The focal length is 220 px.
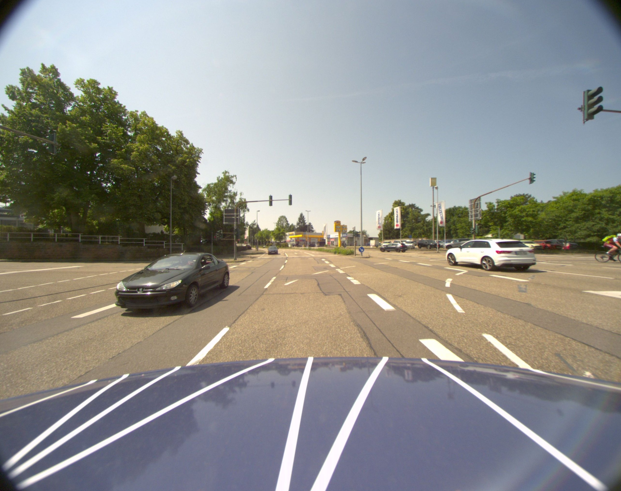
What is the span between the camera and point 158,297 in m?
4.92

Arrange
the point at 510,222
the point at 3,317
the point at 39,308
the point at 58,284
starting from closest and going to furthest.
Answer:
the point at 3,317, the point at 39,308, the point at 58,284, the point at 510,222

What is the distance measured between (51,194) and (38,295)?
2274 cm

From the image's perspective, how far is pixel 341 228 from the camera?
66842 mm

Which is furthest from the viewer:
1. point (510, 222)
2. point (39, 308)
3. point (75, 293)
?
point (510, 222)

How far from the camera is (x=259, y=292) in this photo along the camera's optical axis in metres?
7.82

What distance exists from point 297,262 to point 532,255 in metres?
15.5

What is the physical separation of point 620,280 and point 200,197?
38299 mm

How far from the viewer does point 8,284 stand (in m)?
9.93

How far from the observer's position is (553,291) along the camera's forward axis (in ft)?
22.1

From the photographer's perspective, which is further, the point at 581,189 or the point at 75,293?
the point at 581,189

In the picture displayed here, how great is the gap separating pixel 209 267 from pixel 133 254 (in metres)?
24.1

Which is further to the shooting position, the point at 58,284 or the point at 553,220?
the point at 553,220

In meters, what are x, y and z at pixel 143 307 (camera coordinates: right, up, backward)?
(-3.78, -1.39, -4.99)

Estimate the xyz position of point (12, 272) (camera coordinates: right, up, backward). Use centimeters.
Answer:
(-1808, -164, -1342)

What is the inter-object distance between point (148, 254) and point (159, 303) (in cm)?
2623

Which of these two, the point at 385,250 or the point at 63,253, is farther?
the point at 385,250

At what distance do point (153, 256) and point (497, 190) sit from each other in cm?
3766

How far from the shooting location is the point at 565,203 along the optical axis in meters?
30.8

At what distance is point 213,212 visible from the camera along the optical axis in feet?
132

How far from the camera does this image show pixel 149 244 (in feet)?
95.0

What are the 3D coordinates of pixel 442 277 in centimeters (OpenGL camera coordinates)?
(594, -142, -994)

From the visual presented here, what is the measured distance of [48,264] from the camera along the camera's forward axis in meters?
18.5
